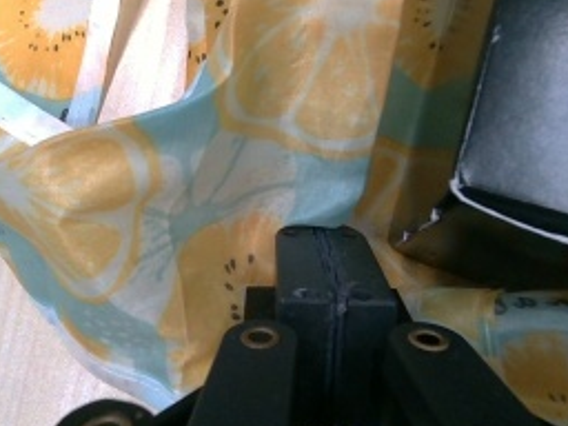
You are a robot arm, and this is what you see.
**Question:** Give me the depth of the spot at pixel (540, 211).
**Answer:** About 66 mm

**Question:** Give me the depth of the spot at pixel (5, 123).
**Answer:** About 122 mm

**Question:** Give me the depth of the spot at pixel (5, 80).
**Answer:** About 128 mm

